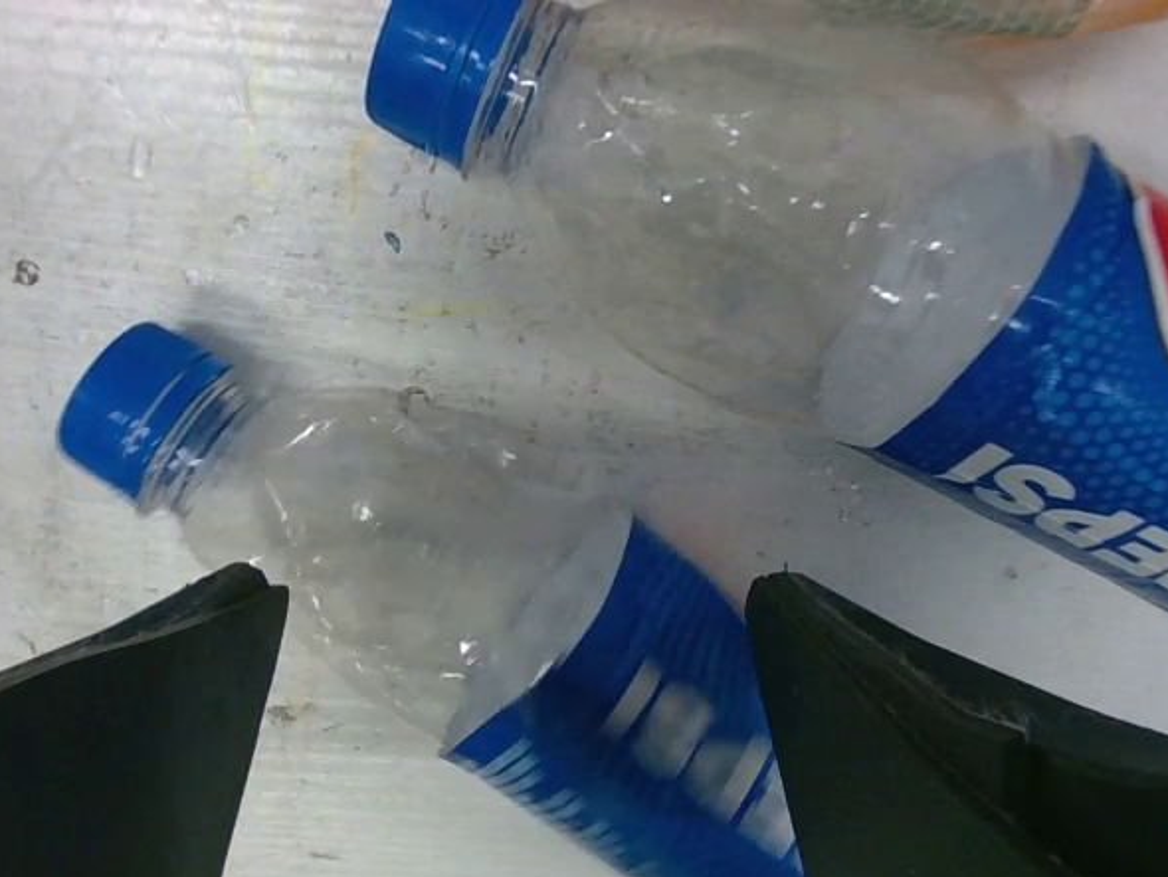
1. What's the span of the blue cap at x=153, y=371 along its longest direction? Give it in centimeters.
3
